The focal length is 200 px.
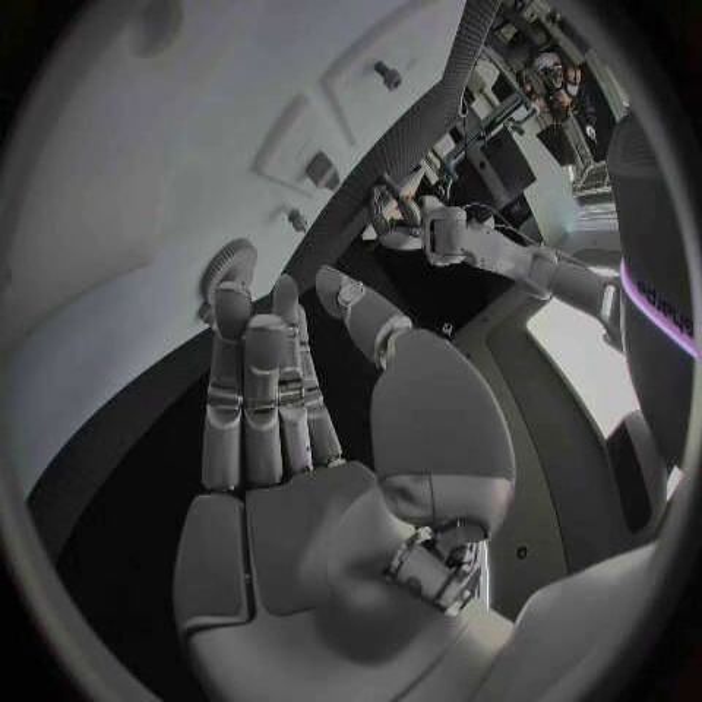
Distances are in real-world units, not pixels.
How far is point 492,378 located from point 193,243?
2.346m

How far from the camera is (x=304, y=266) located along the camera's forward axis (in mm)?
416

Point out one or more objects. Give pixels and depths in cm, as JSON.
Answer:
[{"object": "gear", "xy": [227, 266], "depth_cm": 14.3}]

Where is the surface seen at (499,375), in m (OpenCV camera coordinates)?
(1.587, 0.213, 1.685)

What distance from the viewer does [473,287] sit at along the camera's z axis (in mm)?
2148

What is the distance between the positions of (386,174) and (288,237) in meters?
0.263

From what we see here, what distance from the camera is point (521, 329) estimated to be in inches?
64.04

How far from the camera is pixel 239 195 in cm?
10.9

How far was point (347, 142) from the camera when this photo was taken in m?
0.157

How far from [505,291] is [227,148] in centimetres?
285.8

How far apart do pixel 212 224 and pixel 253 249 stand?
58 millimetres

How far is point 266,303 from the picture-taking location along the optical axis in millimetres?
372

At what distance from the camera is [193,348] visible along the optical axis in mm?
214

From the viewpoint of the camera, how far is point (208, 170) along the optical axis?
0.073 meters

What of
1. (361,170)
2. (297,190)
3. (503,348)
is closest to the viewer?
(297,190)

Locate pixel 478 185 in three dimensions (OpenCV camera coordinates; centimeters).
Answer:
(71.9, -71.9, 78.8)

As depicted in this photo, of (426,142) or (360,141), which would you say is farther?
(426,142)

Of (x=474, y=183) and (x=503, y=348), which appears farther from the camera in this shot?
(x=503, y=348)
